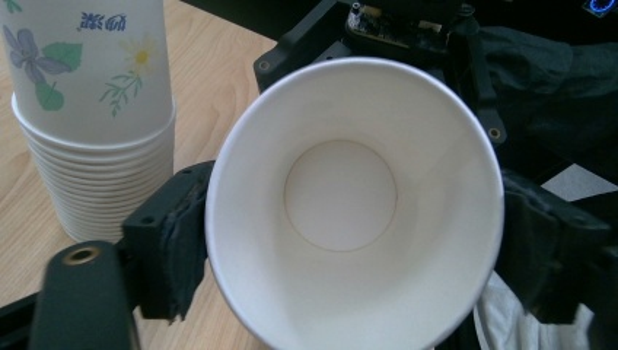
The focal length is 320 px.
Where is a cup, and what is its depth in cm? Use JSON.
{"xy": [343, 197], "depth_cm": 12.3}
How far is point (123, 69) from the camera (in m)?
0.131
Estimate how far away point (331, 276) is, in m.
0.103
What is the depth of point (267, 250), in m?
0.098
